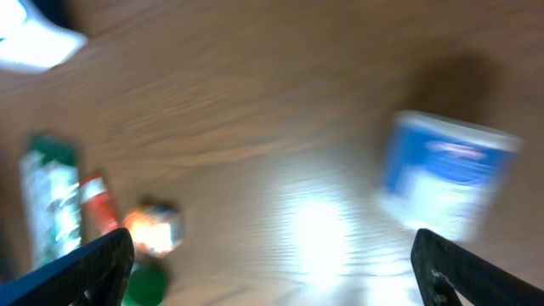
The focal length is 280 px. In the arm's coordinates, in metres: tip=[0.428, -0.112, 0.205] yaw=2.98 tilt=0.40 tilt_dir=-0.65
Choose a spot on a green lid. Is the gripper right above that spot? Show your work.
Green lid: at (148, 283)
Where the gripper would land: (341, 138)
Error right in the image ≈ -0.271 m
Error up in the image ≈ -0.243 m
Image right, in the arm's axes = (cos(yaw), sin(yaw)) = (cos(2.98), sin(2.98)) = (-0.987, 0.161)
Image up, in the arm's axes = (-sin(yaw), cos(yaw)) = (-0.161, -0.987)
Move = error right × image right + error up × image up = -0.271 × (-0.987, 0.161) + (-0.243) × (-0.161, -0.987) = (0.307, 0.196) m
Target = tip + move = (0.428, -0.112) + (0.307, 0.196) = (0.735, 0.084) m
Length of the move = √(0.307² + 0.196²) = 0.364 m
Lined up (within 0.02 m)? 0.364 ≥ 0.02, so no
